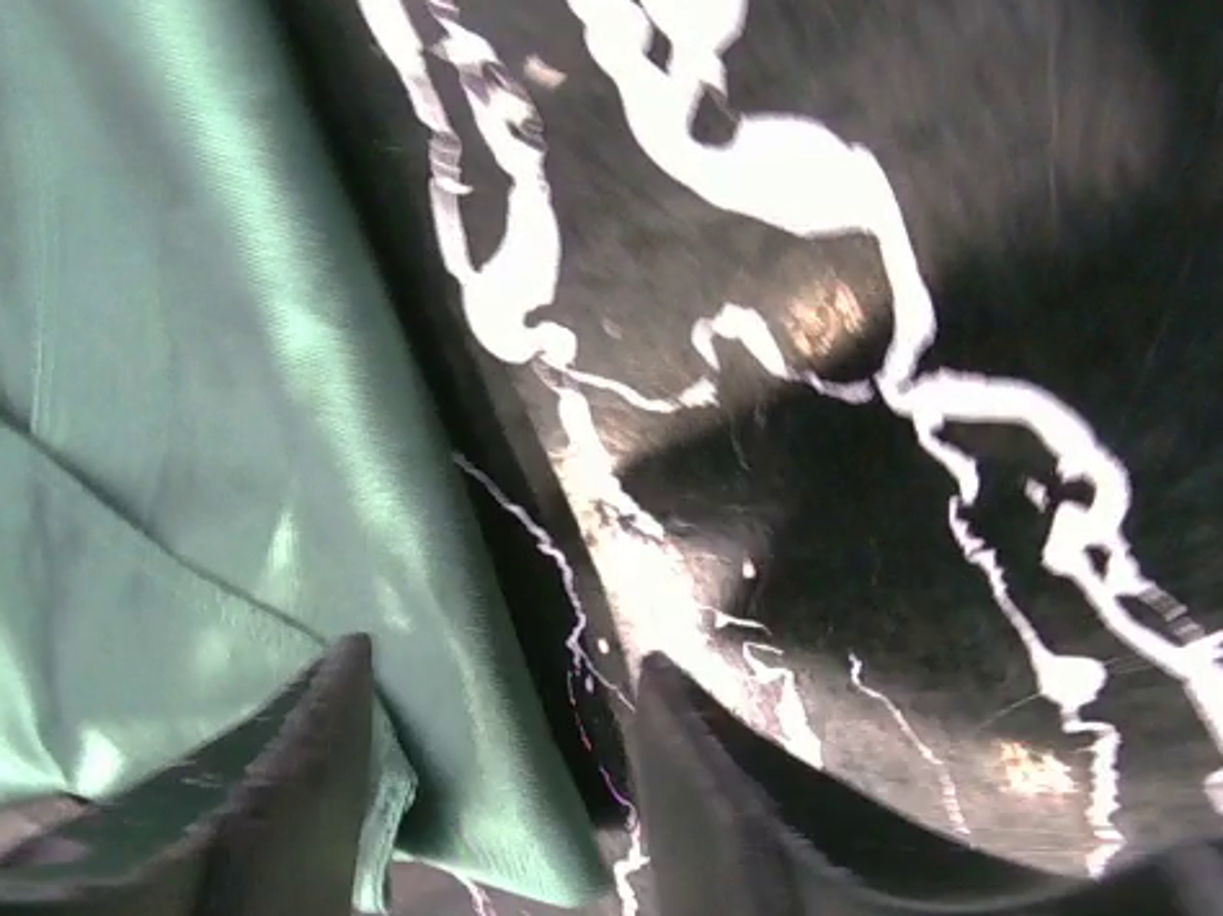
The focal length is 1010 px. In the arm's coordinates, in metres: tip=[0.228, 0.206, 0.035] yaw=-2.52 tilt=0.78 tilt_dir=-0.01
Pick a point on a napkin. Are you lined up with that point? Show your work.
Napkin: pixel (55, 380)
Going straight down, the gripper lands at: (587, 612)
Error right in the image: about -0.147 m
Error up in the image: about 0.015 m
Image right, in the arm's axes = (cos(yaw), sin(yaw)) = (cos(-2.52), sin(-2.52)) = (-0.813, -0.582)
Image up, in the arm's axes = (-sin(yaw), cos(yaw)) = (0.582, -0.813)
Move = error right * image right + error up * image up = -0.147 * (-0.813, -0.582) + 0.015 * (0.582, -0.813) = (0.128, 0.073) m
Goal = tip + move = (0.228, 0.206) + (0.128, 0.073) = (0.356, 0.279) m
Distance to move = sqrt(0.128^2 + 0.073^2) = 0.147 m
Lined up (within 0.02 m)? 0.147 >= 0.02, so no
